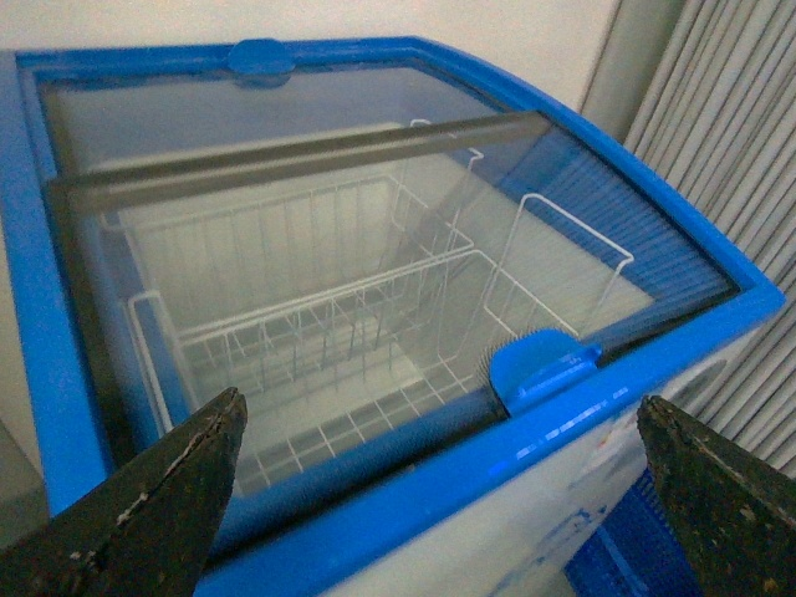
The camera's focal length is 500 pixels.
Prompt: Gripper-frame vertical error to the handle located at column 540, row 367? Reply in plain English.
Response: In gripper coordinates, the vertical correction needed to align with the handle located at column 540, row 367 is 12.1 centimetres down.

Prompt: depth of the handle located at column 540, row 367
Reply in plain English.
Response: The estimated depth of the handle located at column 540, row 367 from the camera is 31.4 centimetres.

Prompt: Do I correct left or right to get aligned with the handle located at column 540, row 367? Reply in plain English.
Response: The handle located at column 540, row 367 lies to the gripper's right.

